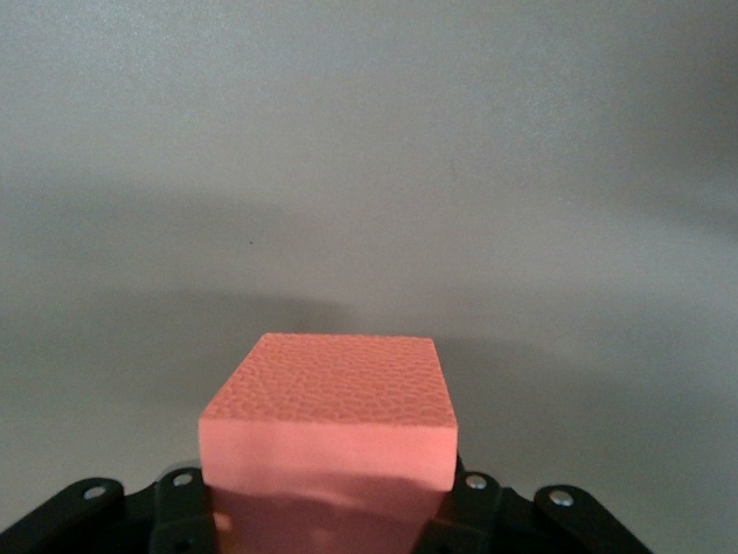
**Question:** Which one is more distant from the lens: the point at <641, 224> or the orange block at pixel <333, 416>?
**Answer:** The point at <641, 224>.

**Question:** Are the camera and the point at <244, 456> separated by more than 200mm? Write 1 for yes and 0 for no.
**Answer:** 0

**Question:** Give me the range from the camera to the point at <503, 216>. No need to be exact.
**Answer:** 231mm.

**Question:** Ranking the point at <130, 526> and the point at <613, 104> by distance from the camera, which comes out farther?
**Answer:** The point at <613, 104>.

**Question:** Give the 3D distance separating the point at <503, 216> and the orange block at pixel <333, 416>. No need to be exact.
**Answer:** 161mm.

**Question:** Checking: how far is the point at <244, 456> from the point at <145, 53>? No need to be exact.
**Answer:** 198mm.

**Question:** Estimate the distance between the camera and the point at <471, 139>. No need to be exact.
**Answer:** 222mm.

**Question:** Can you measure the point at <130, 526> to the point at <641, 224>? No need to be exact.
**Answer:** 249mm.

